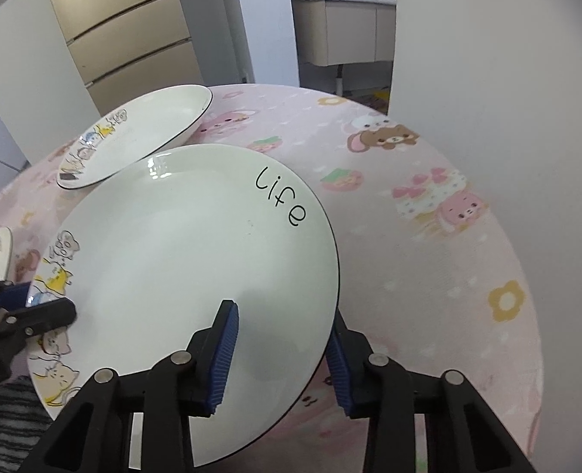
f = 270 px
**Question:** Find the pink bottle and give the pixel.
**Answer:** I can't spot any pink bottle.

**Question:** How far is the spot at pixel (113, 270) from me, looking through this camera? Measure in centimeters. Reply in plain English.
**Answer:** About 15.4 cm from the camera.

